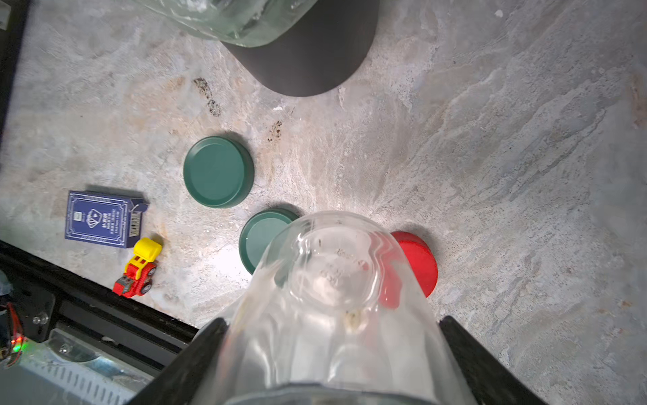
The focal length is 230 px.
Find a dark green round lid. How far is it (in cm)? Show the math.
Pixel: (219, 165)
Edge pixels: (183, 172), (253, 172)
Size in pixels = 253 - 183 = 70 px
Actual size ~ 8.3 cm
Depth = focal length * actual size / size in pixels = 230 * 8.3 / 70 = 27.3 cm
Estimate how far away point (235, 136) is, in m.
0.288
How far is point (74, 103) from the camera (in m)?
0.307
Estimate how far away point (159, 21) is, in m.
0.295
